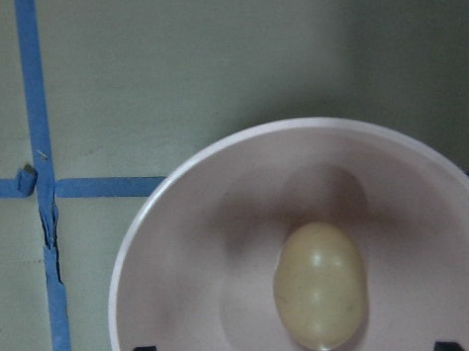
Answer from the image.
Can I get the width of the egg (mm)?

40

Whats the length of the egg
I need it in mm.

56

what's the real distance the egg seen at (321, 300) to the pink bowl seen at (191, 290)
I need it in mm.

62

